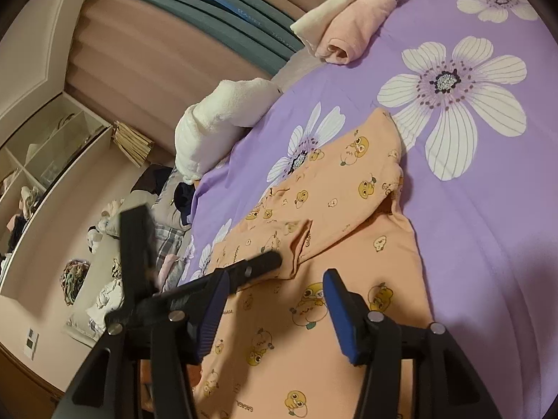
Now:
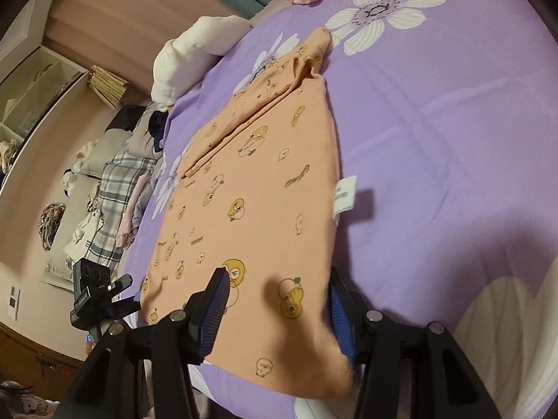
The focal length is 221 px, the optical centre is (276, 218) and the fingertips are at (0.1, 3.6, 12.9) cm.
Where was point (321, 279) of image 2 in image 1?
out of view
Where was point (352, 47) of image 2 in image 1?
[441, 162]
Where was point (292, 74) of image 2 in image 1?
[359, 197]
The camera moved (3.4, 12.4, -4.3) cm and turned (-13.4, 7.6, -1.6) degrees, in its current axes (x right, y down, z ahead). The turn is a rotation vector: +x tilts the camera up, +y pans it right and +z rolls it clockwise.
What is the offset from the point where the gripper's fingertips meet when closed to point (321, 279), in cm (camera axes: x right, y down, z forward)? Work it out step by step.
Same point in image 1: out of view, so can't triangulate
Depth ≈ 11.0 cm
Right of the camera ≈ 2.3 cm
Down from the camera ≈ 3.2 cm
From the fingertips = (right, down, depth) - fingertips = (2.3, 3.2, 11.0) - (0.1, 3.6, 12.9) = (2.2, -0.4, -1.9) cm
Between the fingers? maybe
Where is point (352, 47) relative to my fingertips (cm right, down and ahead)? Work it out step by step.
Same point in image 1: (441, 162)
Lens distortion: too large to triangulate
Depth ≈ 19.2 cm
Right of the camera ≈ 9.0 cm
Down from the camera ≈ -20.3 cm
From the fingertips = (right, down, depth) - fingertips = (9.0, -20.3, 19.2) - (0.1, 3.6, 12.9) = (8.9, -23.9, 6.3) cm
Between the fingers? no
